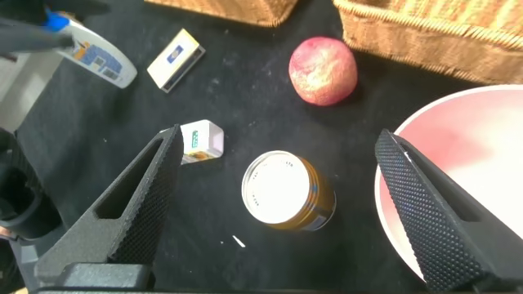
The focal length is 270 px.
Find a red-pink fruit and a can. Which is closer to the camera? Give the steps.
Red-pink fruit: pixel (322, 64), depth ≈ 26.1 cm
Can: pixel (288, 194), depth ≈ 20.8 cm
Depths: 20.8 < 26.1
Closer to the camera: can
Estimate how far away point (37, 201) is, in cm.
49.4
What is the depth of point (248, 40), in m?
0.402
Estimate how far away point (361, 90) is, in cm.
29.9
